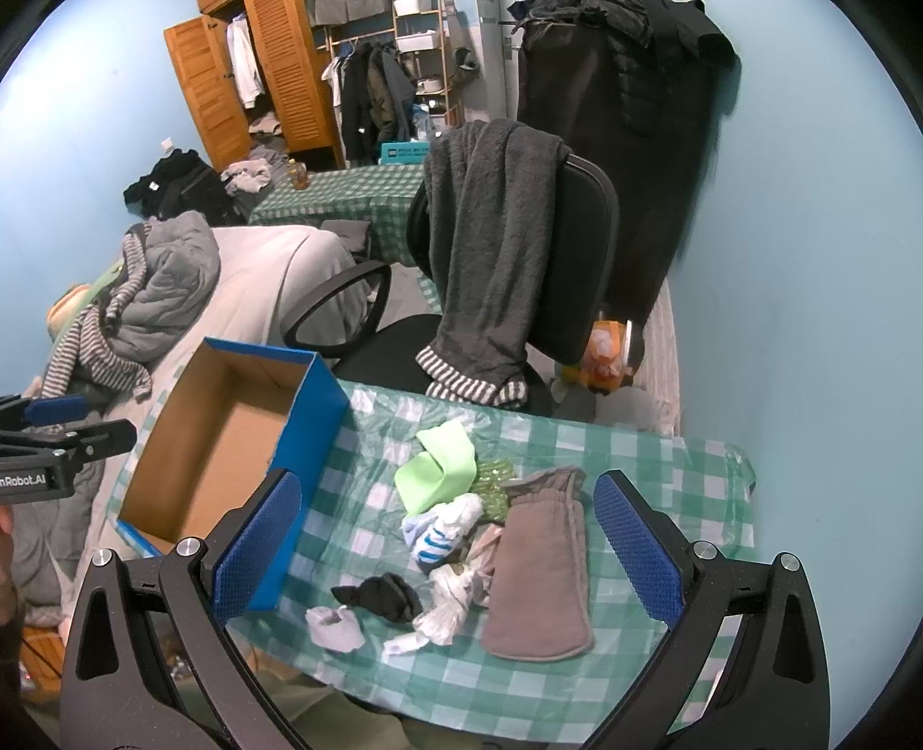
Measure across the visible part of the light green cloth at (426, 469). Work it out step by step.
Real size ≈ 10.2 cm
Edges: (395, 483), (473, 449)
Size in pixels = √((473 − 395)² + (483 − 449)²) = 85 px
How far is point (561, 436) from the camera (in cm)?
41.7
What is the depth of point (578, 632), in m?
0.26
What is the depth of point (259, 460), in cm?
44.0
